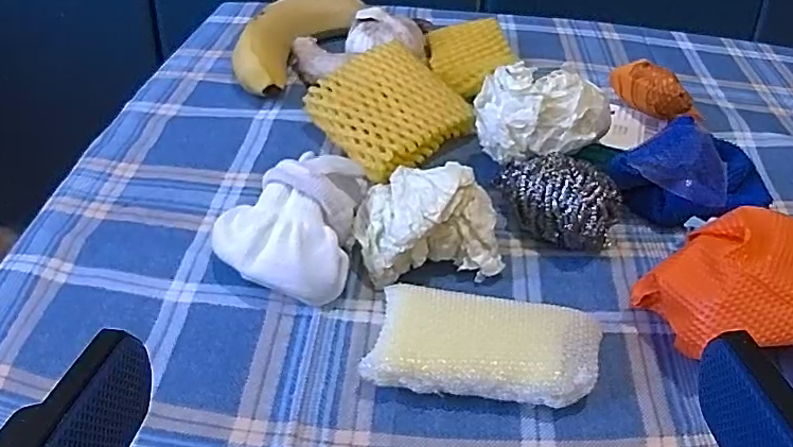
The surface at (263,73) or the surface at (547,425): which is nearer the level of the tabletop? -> the surface at (547,425)
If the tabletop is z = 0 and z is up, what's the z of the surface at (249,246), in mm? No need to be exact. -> 26 millimetres
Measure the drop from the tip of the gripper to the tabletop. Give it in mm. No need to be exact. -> 110 millimetres
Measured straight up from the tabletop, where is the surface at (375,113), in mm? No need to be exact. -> 23 millimetres
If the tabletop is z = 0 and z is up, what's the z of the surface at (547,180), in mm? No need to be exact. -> 33 millimetres
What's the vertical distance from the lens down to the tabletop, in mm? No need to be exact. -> 211 millimetres
